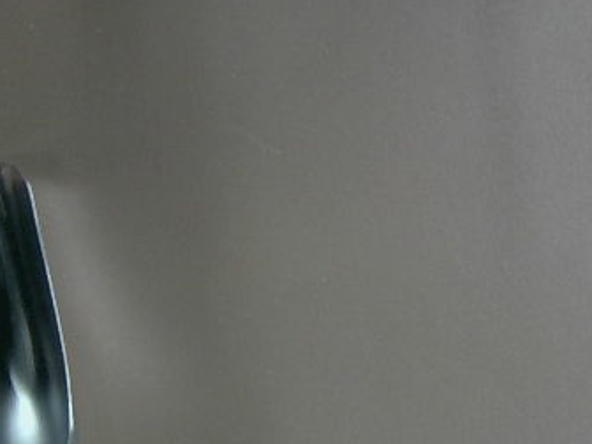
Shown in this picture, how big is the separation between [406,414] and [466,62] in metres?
0.14

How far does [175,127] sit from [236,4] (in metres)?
0.05

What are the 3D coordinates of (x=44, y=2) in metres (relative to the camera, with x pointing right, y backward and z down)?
(-0.097, -0.330, -0.085)

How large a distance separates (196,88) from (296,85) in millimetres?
39

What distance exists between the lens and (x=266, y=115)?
319mm

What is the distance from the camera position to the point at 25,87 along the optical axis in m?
0.33

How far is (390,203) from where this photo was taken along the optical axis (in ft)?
1.02

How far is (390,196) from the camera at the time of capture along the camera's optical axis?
31.2 centimetres

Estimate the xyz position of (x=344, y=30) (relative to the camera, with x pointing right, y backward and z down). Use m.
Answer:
(0.019, -0.316, -0.075)

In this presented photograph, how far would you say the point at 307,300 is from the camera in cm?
31.5

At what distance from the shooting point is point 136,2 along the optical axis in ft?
1.07

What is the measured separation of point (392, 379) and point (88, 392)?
4.54 inches

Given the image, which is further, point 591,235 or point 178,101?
point 178,101

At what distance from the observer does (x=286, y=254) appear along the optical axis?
316 millimetres

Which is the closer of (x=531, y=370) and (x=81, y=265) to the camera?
(x=531, y=370)

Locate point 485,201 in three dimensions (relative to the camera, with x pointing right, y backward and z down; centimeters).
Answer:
(7.3, -30.8, -0.8)

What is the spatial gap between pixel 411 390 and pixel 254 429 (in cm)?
6.1

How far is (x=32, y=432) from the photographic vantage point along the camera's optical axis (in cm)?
30.5

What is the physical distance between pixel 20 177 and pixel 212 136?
0.07 metres

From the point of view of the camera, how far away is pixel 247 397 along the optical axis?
0.32 m
